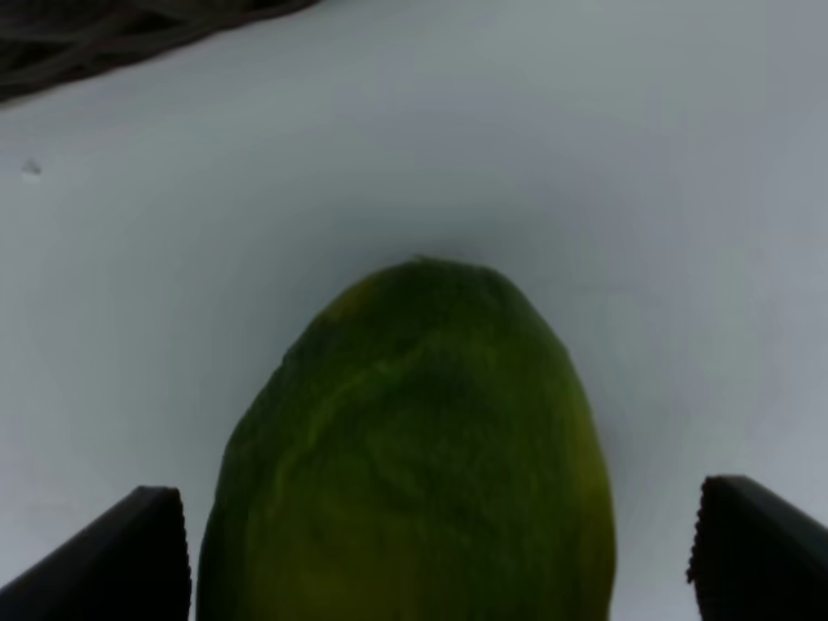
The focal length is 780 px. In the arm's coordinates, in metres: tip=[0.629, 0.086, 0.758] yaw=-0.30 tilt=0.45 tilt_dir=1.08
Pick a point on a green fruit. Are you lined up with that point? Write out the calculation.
Green fruit: pixel (414, 453)
Spot straight below the gripper: (442, 506)
Offset right in the image ≈ -0.007 m
Offset up in the image ≈ 0.012 m
Image right, in the arm's axes = (cos(yaw), sin(yaw)) = (cos(-0.30), sin(-0.30)) = (0.955, -0.296)
Image up, in the arm's axes = (-sin(yaw), cos(yaw)) = (0.296, 0.955)
Move = offset right · image right + offset up · image up = -0.007 · (0.955, -0.296) + 0.012 · (0.296, 0.955) = (-0.003, 0.014) m
Target = tip + move = (0.629, 0.086) + (-0.003, 0.014) = (0.626, 0.100) m
Length of the move = √((-0.003)² + 0.014²) = 0.014 m
Lined up (within 0.02 m)? 0.014 < 0.02, so yes
